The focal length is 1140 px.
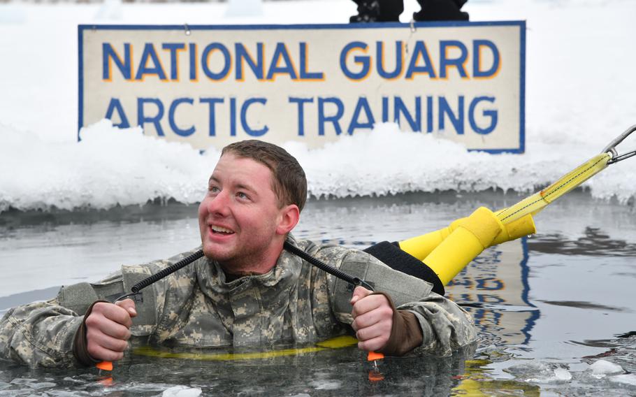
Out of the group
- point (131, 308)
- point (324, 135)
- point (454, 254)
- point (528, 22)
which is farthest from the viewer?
point (528, 22)

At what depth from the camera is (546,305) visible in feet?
16.2

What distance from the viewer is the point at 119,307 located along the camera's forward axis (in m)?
3.48

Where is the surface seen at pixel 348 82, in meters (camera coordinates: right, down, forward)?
(0.25, -0.94, 9.32)

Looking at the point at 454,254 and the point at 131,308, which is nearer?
the point at 131,308

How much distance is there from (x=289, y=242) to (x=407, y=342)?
56 cm

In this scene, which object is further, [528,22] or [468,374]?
[528,22]

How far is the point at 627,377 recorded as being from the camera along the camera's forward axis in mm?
3498

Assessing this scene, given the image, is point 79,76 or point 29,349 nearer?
point 29,349

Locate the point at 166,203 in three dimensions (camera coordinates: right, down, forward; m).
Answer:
(-1.11, 0.03, 8.39)

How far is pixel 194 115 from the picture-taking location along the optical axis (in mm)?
9250

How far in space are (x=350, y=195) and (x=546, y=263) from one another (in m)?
2.88

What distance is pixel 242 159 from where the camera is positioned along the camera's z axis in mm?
3912

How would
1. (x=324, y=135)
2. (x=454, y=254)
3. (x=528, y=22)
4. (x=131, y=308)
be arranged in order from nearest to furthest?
(x=131, y=308) → (x=454, y=254) → (x=324, y=135) → (x=528, y=22)

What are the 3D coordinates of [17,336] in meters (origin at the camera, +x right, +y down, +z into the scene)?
(-1.00, 0.46, 3.79)

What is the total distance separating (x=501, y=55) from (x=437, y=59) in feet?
1.72

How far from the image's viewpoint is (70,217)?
783cm

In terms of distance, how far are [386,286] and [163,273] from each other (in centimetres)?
78

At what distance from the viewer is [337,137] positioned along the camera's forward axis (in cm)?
925

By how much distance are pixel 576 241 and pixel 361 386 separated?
3438 mm

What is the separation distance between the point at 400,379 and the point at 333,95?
592cm

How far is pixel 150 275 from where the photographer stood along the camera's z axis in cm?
391

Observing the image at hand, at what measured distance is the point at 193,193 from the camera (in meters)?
8.38
